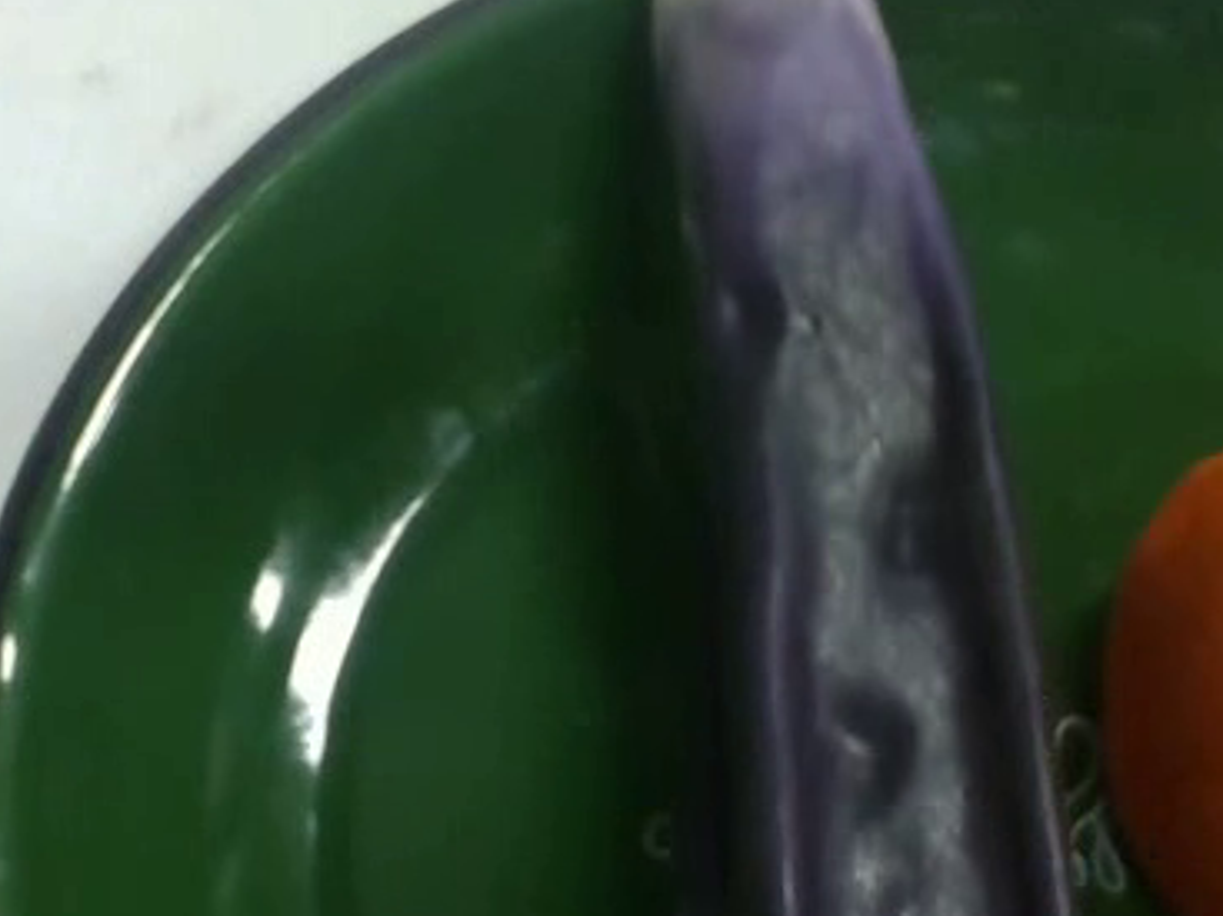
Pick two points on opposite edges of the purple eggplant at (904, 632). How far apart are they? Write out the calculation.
True span ≈ 2.8 cm
Endpoints: (719, 641), (1032, 626)
Apparent span = √((1032 - 719)² + (641 - 626)²) = 313 px
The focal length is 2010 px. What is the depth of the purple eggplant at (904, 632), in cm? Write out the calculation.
Distance from the camera = focal length · true span / apparent span = 2010 · 2.8 / 313 = 18.0 cm
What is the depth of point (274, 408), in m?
0.24
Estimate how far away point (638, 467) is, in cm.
25.0
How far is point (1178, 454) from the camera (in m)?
0.25
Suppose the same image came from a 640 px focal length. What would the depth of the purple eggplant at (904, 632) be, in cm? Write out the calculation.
Distance from the camera = focal length · true span / apparent span = 640 · 2.8 / 313 = 5.7 cm
